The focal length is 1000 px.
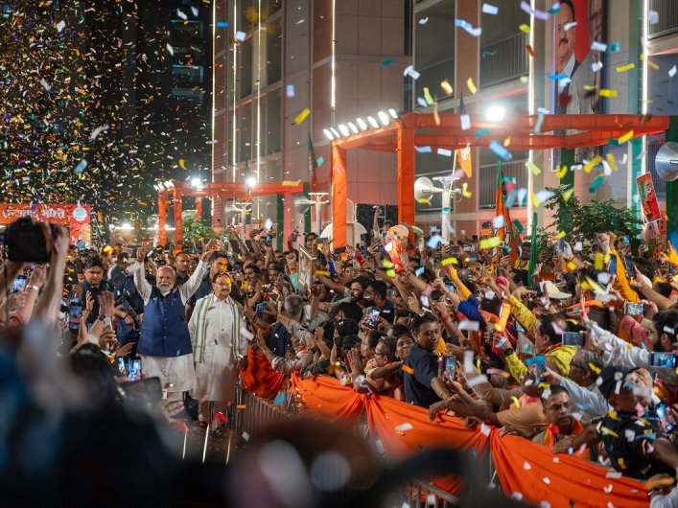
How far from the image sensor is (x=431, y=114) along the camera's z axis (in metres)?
17.4

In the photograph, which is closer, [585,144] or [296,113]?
[585,144]

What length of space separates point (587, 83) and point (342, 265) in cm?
1051

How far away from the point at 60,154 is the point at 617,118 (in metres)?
12.9

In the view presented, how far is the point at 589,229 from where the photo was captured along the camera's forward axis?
17.2 metres

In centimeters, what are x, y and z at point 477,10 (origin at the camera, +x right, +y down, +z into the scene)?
(441, -779, 3211)

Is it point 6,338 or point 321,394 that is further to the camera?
point 321,394

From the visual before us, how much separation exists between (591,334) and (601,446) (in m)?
1.61

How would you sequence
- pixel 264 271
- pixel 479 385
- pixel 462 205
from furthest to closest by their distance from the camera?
1. pixel 462 205
2. pixel 264 271
3. pixel 479 385

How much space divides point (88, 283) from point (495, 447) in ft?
20.3

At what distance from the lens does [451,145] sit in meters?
20.4

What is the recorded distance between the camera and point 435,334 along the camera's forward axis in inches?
306

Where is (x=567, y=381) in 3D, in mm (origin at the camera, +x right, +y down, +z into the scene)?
(1446, 811, 6381)

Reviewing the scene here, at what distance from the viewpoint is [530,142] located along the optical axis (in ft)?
67.4

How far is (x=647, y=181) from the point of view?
558 inches

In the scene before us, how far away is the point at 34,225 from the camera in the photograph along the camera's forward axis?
3.63 m

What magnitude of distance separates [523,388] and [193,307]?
22.9ft

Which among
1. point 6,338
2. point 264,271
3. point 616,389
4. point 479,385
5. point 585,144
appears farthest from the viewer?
point 585,144

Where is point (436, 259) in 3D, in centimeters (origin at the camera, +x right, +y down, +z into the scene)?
(147, 8, 1514)

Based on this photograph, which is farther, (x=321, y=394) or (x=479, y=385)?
(x=321, y=394)

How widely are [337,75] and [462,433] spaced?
32.9 meters

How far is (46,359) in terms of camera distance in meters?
2.33

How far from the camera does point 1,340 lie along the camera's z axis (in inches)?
108
